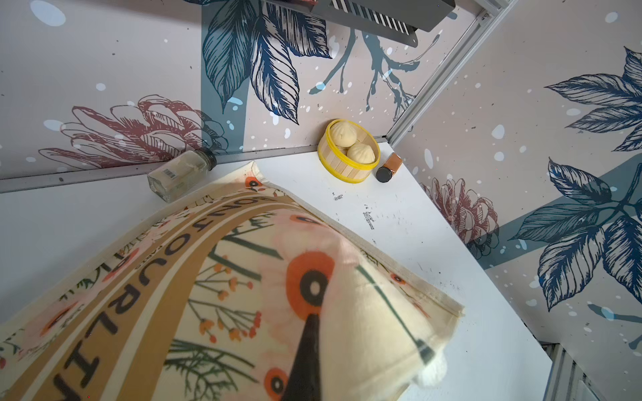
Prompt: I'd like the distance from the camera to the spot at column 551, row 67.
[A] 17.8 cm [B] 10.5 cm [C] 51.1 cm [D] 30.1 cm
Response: C

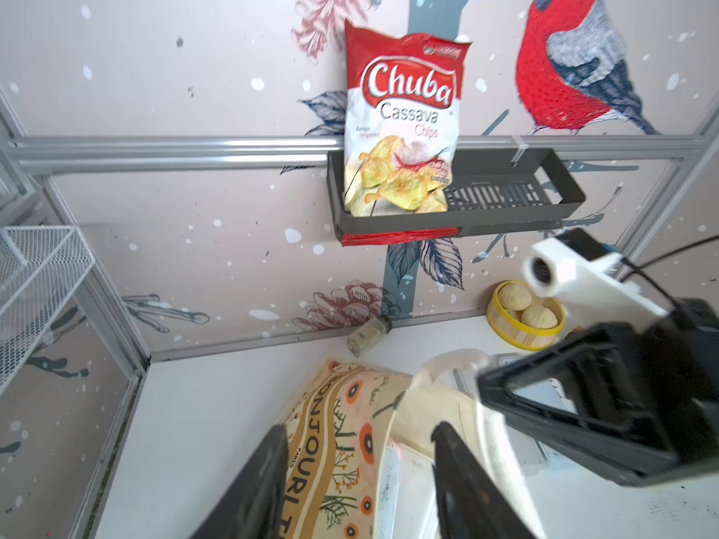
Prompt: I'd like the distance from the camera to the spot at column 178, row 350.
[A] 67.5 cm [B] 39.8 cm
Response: A

